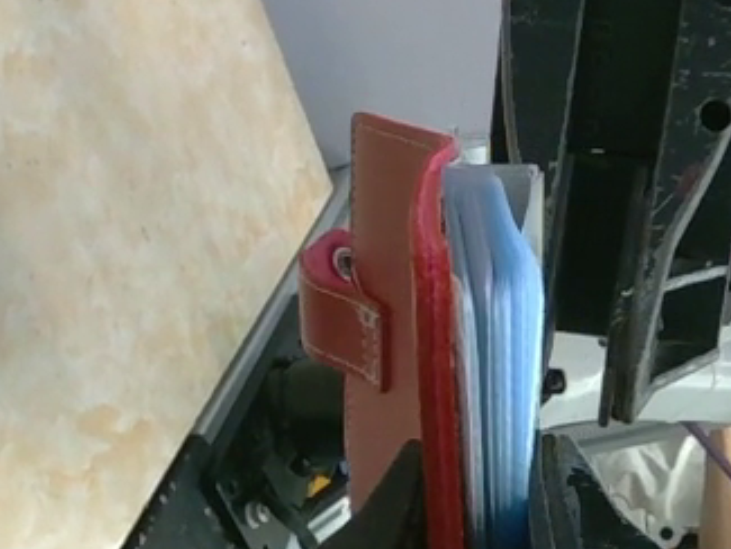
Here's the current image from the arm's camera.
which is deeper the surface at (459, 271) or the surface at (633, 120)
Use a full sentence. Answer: Between the surface at (633, 120) and the surface at (459, 271), the one that lies farther from the camera is the surface at (633, 120).
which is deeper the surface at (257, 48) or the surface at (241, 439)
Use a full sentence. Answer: Between the surface at (241, 439) and the surface at (257, 48), the one that lies farther from the camera is the surface at (257, 48).
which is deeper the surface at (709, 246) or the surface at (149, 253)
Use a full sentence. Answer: Between the surface at (149, 253) and the surface at (709, 246), the one that lies farther from the camera is the surface at (149, 253).
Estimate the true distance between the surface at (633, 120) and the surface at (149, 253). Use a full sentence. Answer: The distance of the surface at (633, 120) from the surface at (149, 253) is about 0.29 metres.
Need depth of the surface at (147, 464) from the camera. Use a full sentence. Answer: The scene depth at the surface at (147, 464) is 0.43 metres.
